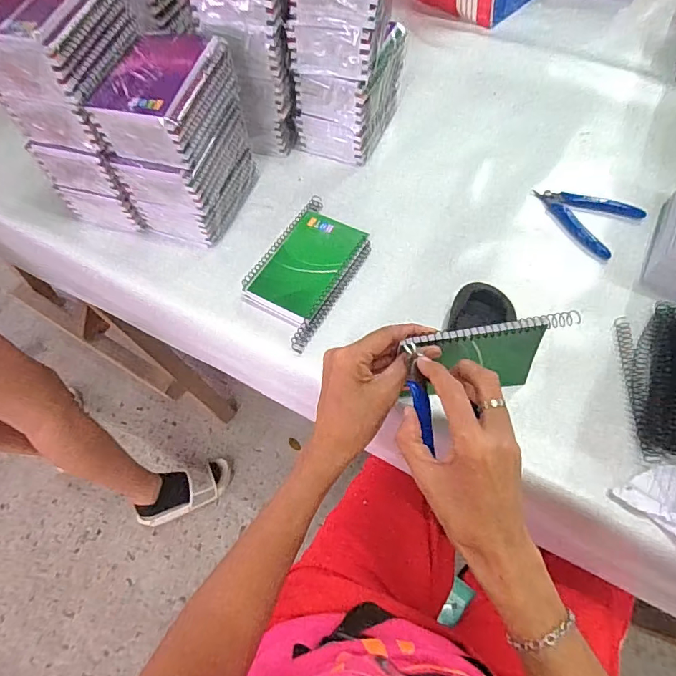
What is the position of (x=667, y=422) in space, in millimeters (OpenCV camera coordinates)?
(290, 75, 405)

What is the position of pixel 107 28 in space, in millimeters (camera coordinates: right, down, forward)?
(-216, -290, 432)

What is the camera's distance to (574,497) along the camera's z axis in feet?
1.325

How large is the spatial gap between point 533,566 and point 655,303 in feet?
1.046

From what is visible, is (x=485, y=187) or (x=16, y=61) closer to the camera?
(x=16, y=61)

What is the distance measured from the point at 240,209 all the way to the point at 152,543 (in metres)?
0.912

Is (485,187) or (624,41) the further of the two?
(624,41)

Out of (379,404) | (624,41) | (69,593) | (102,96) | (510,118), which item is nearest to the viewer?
(379,404)

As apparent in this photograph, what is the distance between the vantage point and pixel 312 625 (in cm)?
45.5

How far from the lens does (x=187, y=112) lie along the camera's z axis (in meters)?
0.431

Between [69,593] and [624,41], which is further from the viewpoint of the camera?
[69,593]

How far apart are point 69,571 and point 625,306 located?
1259 millimetres

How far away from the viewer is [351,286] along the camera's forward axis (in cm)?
51.4

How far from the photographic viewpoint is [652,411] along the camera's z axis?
417 millimetres

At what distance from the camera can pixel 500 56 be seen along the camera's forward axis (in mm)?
677

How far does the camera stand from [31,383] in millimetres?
762

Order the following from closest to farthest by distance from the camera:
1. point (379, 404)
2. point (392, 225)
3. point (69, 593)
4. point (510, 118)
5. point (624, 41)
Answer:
point (379, 404) < point (392, 225) < point (510, 118) < point (624, 41) < point (69, 593)

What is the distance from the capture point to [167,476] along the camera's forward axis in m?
1.081

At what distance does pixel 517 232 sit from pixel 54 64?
486 millimetres

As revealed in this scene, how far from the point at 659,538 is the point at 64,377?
1387 millimetres

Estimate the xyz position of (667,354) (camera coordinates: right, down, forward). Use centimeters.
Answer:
(31.4, 1.5, 43.9)

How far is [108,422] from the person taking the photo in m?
1.243

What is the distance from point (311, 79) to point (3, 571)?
124.6cm
